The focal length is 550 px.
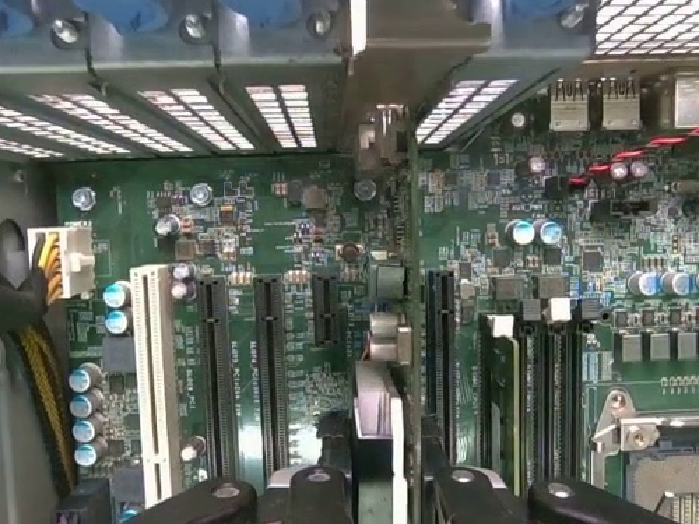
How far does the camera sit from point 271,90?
0.352ft

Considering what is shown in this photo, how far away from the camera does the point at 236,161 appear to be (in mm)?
197

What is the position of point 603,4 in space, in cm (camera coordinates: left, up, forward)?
(-5.7, 5.8, 12.2)

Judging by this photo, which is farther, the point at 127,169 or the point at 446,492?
the point at 127,169

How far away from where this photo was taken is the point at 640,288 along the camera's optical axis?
0.197m

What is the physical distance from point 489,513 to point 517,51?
0.255 ft

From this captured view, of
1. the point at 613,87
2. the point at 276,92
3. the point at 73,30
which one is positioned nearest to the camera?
the point at 73,30

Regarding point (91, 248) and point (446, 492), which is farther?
point (91, 248)

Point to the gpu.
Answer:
(379, 405)

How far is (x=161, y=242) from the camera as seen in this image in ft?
0.648

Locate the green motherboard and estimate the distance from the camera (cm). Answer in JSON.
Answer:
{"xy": [253, 218], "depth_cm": 19.8}

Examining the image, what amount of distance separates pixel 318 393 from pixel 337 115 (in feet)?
0.353

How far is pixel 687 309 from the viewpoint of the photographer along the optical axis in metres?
0.204

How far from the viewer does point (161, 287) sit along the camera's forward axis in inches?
7.42

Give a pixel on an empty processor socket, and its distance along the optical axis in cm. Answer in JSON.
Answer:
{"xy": [694, 461], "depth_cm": 20.6}

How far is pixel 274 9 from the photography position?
8.2cm

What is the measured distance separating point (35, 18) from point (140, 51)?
0.053 feet

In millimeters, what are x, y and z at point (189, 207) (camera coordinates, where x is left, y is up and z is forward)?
(57, 19, 197)

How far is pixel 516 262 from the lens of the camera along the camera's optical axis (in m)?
0.201

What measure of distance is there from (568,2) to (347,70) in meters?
0.037
